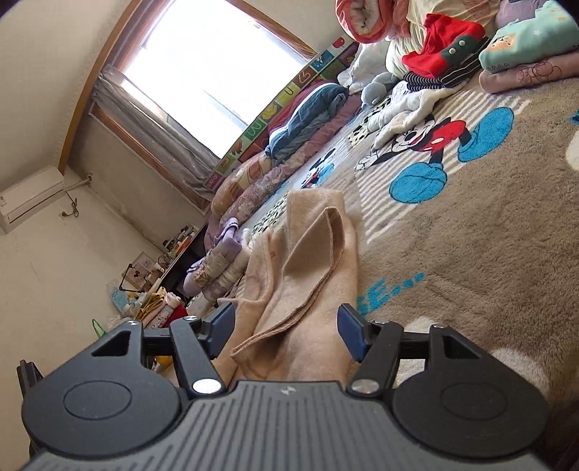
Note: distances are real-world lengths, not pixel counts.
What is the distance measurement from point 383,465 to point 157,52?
2.462m

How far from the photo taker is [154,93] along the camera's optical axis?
69.25 inches

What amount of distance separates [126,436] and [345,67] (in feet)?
6.295

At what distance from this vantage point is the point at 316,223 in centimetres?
33.5

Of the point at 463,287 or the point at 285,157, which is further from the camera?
the point at 285,157

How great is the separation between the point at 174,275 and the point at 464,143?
2087 mm

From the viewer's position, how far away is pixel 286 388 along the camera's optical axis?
5.6 centimetres

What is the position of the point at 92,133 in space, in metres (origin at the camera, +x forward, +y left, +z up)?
(1.961, 1.894, 1.077)

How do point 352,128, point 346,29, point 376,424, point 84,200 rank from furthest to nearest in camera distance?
point 84,200
point 352,128
point 346,29
point 376,424

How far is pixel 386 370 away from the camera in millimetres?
64

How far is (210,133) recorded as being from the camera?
191.6 centimetres

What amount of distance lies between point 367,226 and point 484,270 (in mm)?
212

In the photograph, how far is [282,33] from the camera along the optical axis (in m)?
1.419

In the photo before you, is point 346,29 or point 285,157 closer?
point 346,29

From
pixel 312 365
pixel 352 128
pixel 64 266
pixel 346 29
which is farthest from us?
pixel 64 266

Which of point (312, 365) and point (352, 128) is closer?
point (312, 365)

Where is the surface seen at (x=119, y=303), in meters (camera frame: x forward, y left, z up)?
(1.783, 1.302, -0.461)

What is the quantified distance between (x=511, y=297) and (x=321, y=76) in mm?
1801

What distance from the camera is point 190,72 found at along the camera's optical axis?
5.521 ft

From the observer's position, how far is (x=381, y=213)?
34.8 cm

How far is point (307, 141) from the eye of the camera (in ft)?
4.385

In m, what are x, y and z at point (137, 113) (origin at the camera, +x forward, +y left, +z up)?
(1.702, 1.170, 1.029)

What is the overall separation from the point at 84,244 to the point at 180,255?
3.283 ft
